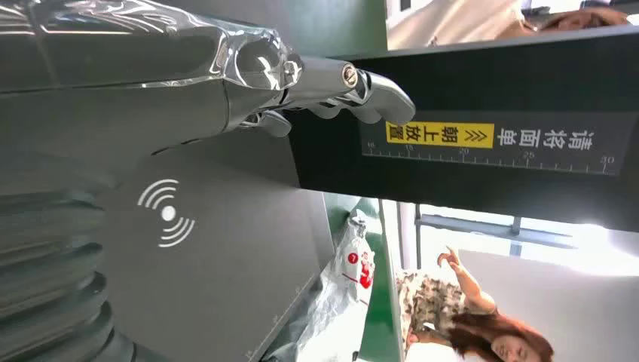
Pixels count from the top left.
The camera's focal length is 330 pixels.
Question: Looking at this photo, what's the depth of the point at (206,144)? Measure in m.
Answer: 0.250 metres.

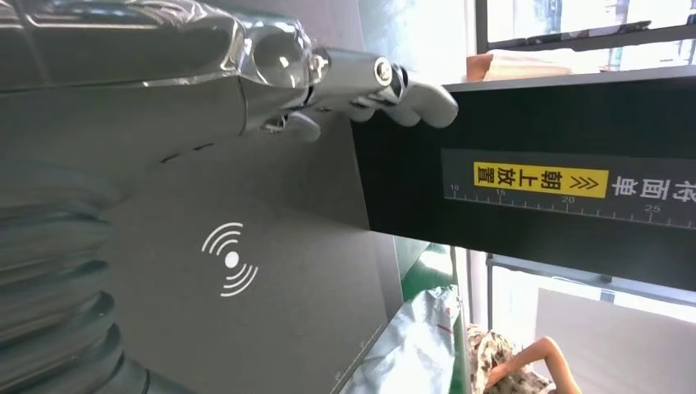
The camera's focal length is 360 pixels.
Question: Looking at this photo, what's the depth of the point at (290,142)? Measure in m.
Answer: 0.255 metres.

